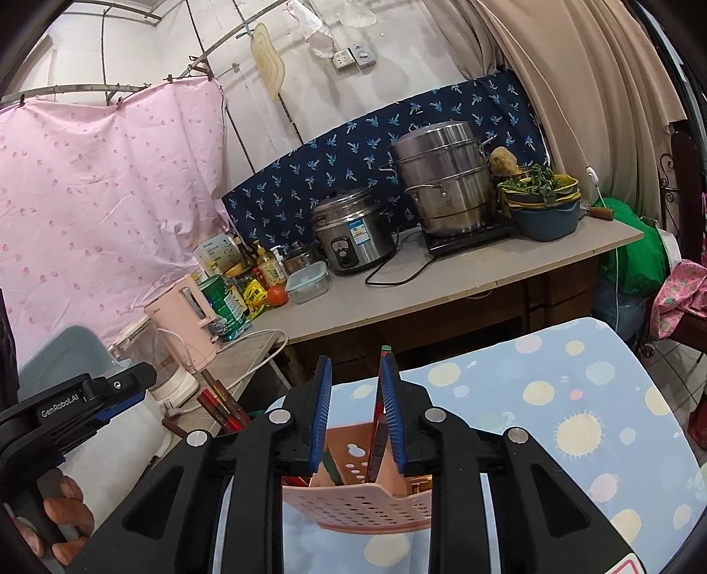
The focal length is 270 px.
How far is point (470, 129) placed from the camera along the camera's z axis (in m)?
0.616

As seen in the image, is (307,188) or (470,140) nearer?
(470,140)

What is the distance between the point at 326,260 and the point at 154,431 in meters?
0.924

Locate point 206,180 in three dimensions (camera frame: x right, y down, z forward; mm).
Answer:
(-669, -521, 1018)

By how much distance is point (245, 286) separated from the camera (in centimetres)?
102.9

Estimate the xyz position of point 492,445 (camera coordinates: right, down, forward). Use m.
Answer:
(0.041, 0.045, 0.066)

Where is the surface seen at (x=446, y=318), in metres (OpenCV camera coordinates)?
(0.247, 0.059, 0.716)

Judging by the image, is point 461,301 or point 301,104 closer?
point 461,301

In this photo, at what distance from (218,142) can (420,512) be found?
4.872 feet

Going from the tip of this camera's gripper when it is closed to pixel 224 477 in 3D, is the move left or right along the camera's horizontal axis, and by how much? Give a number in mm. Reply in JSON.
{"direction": "left", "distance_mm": 40}

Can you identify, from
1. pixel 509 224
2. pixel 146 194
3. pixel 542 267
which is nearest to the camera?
pixel 542 267

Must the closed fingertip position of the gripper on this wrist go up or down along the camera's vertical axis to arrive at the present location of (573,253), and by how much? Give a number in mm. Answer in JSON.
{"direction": "up", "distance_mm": 140}

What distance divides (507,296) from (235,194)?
3.933 ft

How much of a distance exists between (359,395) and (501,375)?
9.57 inches

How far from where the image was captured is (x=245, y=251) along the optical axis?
3.627ft

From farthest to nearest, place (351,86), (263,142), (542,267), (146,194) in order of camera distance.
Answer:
1. (263,142)
2. (351,86)
3. (146,194)
4. (542,267)

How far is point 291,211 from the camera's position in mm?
1171

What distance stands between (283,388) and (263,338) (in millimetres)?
175

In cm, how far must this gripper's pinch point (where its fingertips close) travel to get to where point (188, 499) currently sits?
9.7

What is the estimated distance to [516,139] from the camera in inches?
30.50

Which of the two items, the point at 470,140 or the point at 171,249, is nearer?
the point at 470,140

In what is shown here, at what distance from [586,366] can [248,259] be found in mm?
1180

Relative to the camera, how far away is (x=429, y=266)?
2.482 ft

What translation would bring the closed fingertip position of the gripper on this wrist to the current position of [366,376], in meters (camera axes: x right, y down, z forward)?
(0.037, 0.225, 0.740)

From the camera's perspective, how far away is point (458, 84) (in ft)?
2.566

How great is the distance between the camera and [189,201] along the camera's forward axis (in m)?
0.952

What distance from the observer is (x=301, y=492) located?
0.603ft
